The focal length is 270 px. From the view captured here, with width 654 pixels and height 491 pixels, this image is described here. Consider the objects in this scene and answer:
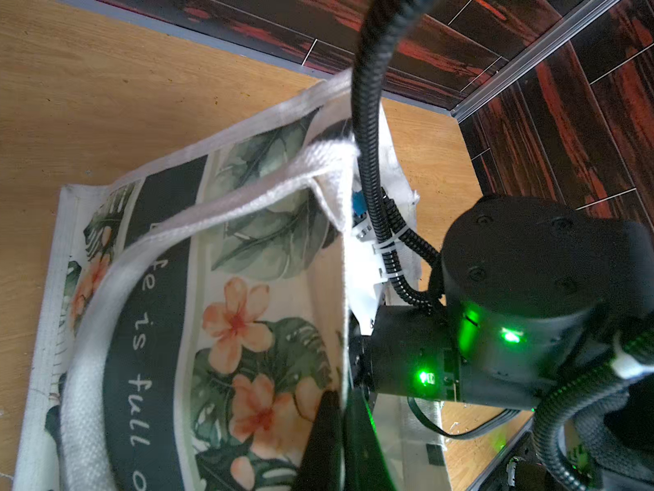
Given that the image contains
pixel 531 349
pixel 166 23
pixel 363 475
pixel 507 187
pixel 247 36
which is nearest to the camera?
pixel 363 475

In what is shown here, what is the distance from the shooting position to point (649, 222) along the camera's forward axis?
50.5 cm

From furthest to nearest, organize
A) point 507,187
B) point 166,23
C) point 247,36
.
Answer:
point 507,187 > point 247,36 > point 166,23

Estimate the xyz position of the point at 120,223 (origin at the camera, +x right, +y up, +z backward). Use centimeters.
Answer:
(-14.8, 1.5, -20.2)

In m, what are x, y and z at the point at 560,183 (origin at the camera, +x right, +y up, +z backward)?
(0.538, 0.134, -0.616)

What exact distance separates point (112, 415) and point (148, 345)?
0.144ft

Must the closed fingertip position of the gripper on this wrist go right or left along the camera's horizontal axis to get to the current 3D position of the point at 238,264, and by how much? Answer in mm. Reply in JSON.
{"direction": "left", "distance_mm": 43}

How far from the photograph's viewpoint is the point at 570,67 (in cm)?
57.8

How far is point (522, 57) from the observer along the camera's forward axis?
631mm

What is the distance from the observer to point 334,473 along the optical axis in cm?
6.3

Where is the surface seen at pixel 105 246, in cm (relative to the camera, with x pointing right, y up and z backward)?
(-16.5, -0.1, -21.0)

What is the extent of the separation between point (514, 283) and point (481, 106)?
0.81m

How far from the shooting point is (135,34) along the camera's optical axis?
0.36 metres

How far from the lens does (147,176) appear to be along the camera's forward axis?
19.9cm

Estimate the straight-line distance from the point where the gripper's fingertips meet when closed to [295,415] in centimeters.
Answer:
1.5

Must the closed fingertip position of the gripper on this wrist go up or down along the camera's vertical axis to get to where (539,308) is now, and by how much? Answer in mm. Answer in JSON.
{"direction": "up", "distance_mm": 29}

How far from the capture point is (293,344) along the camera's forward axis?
0.11 metres

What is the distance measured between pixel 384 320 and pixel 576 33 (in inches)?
30.52

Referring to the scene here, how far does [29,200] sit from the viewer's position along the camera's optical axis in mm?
261

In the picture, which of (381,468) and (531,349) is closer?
(381,468)

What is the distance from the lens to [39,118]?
11.15 inches

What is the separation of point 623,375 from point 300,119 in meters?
0.15

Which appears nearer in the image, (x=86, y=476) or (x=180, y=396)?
(x=180, y=396)

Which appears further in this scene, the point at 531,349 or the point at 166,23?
the point at 166,23

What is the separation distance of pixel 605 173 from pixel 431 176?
0.34 m

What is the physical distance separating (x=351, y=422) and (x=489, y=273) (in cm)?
8.0

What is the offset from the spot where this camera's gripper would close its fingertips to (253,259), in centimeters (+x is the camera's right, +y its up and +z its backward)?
(-3.5, 4.5, -2.8)
